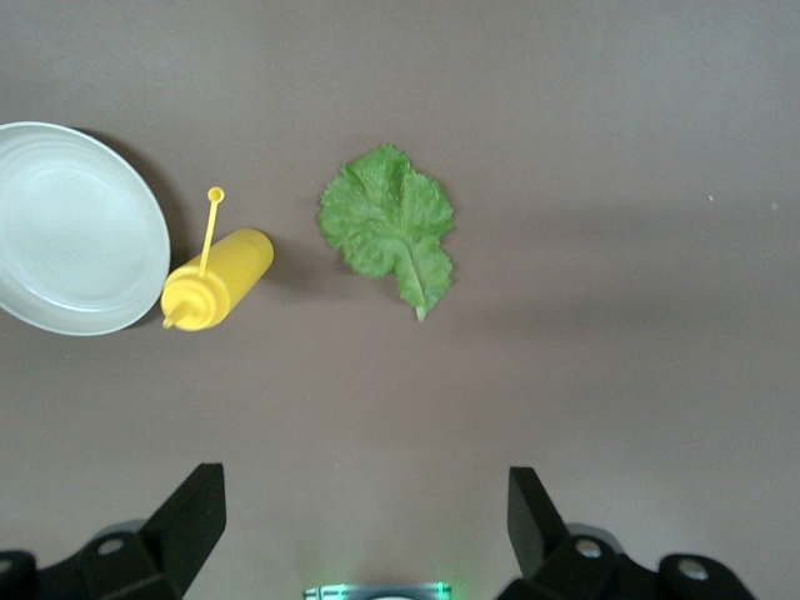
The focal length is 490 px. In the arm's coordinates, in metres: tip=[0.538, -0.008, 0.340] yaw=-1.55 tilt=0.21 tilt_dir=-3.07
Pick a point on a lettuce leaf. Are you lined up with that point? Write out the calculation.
Lettuce leaf: at (384, 215)
Where the gripper would land: (383, 259)
Error right in the image ≈ 0.002 m
Error up in the image ≈ 0.041 m
Image right, in the arm's axes = (cos(yaw), sin(yaw)) = (cos(-1.55), sin(-1.55)) = (0.021, -1.000)
Image up, in the arm's axes = (-sin(yaw), cos(yaw)) = (1.000, 0.021)
Move = error right * image right + error up * image up = 0.002 * (0.021, -1.000) + 0.041 * (1.000, 0.021) = (0.041, -0.001) m
Goal = tip + move = (0.538, -0.008) + (0.041, -0.001) = (0.579, -0.009) m
Distance to move = sqrt(0.041^2 + (-0.001)^2) = 0.041 m
Lined up (within 0.02 m)? 0.041 >= 0.02, so no
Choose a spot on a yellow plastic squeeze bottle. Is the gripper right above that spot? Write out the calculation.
Yellow plastic squeeze bottle: at (204, 288)
Where the gripper would land: (383, 259)
Error right in the image ≈ -0.122 m
Error up in the image ≈ 0.014 m (as if seen from straight overhead; perspective puts the point's pixel below the landing spot)
Image right, in the arm's axes = (cos(yaw), sin(yaw)) = (cos(-1.55), sin(-1.55)) = (0.021, -1.000)
Image up, in the arm's axes = (-sin(yaw), cos(yaw)) = (1.000, 0.021)
Move = error right * image right + error up * image up = -0.122 * (0.021, -1.000) + 0.014 * (1.000, 0.021) = (0.011, 0.122) m
Goal = tip + move = (0.538, -0.008) + (0.011, 0.122) = (0.549, 0.114) m
Distance to move = sqrt(0.011^2 + 0.122^2) = 0.122 m
Lined up (within 0.02 m)? 0.122 >= 0.02, so no
